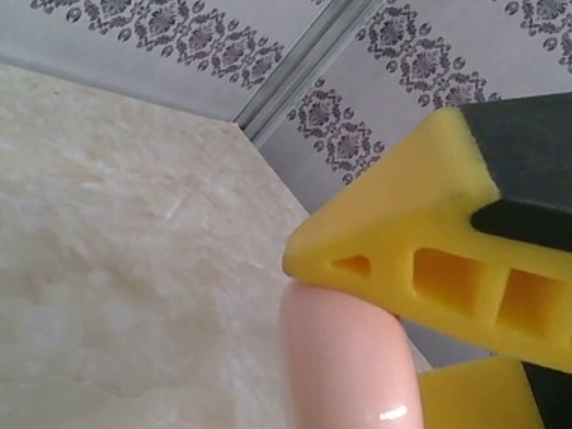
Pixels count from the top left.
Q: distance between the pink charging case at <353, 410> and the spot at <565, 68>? Just about 0.639 m.
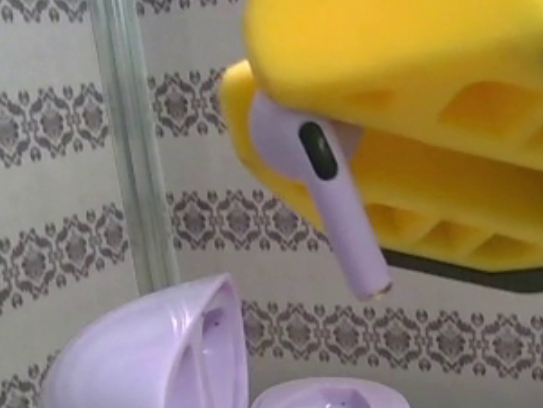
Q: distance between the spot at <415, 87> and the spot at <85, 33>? Just about 0.772 m.
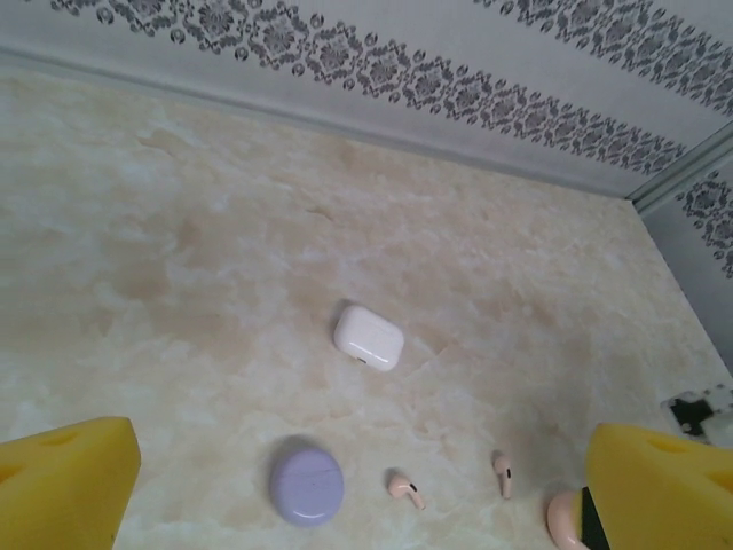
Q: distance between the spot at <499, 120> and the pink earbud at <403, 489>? Just about 0.475 m.
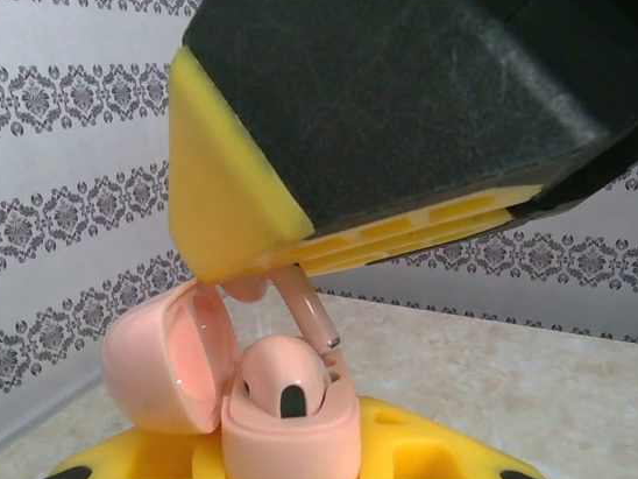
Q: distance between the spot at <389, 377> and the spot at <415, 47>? Just about 0.510 m.
